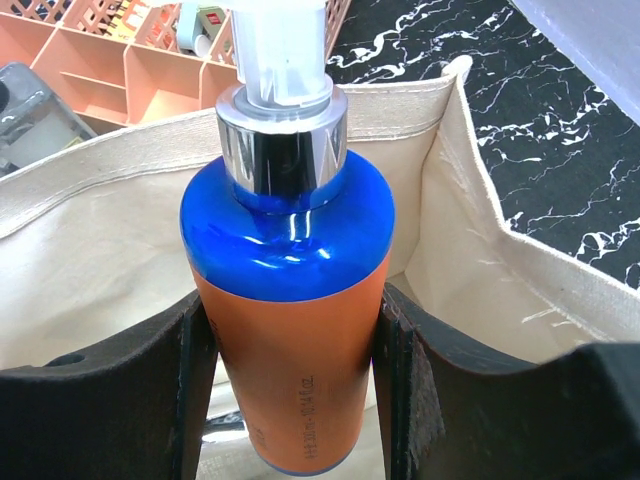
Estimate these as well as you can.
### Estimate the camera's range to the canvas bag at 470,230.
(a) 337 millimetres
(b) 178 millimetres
(b) 178 millimetres

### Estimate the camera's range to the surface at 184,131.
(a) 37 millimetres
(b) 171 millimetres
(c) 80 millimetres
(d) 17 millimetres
(b) 171 millimetres

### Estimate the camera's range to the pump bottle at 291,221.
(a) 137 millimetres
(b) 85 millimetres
(b) 85 millimetres

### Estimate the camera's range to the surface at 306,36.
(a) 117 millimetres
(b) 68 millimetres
(b) 68 millimetres

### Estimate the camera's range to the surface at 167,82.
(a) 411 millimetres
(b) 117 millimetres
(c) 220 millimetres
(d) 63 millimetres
(a) 411 millimetres

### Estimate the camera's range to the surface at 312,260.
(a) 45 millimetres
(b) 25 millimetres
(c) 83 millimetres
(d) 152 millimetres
(c) 83 millimetres

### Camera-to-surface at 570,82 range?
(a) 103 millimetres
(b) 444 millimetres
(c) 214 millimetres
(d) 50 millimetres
(b) 444 millimetres

